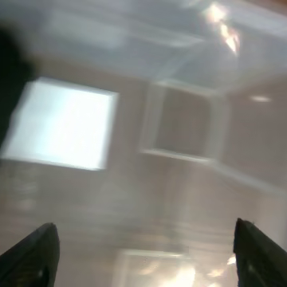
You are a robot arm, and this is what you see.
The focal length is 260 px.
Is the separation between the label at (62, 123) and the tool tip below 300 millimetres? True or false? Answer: true
